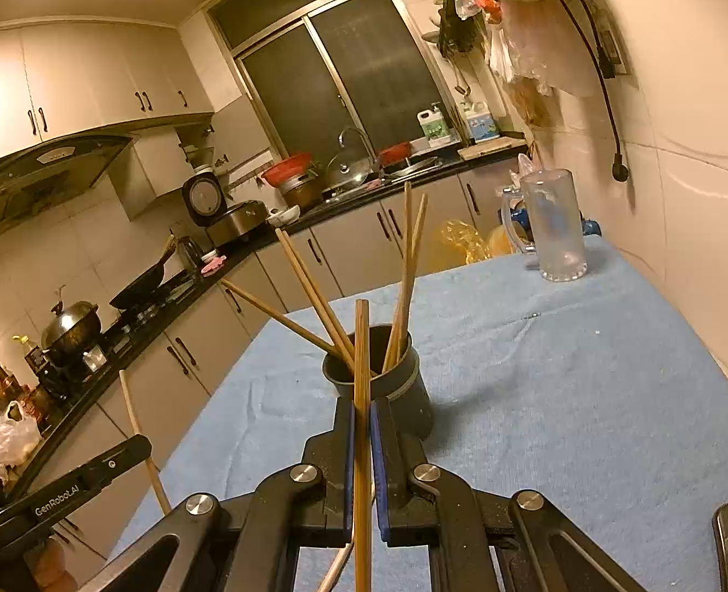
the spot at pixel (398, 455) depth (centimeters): 8.3
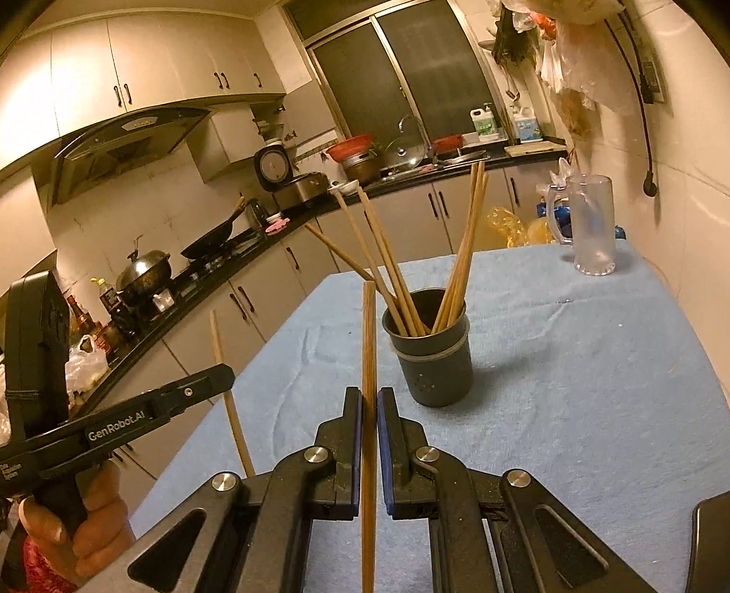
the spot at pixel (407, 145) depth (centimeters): 187.4
